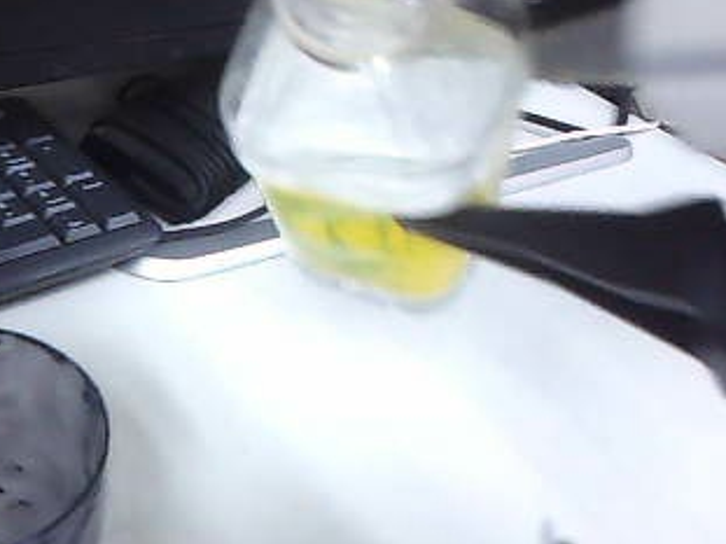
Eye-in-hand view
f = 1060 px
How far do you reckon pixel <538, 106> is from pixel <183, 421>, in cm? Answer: Around 35.4 cm
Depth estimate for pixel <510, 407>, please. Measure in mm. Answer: Around 427 mm
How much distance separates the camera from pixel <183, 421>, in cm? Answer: Around 38.6 cm
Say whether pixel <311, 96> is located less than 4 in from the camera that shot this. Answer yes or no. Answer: No
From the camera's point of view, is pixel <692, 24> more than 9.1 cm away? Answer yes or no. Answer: Yes
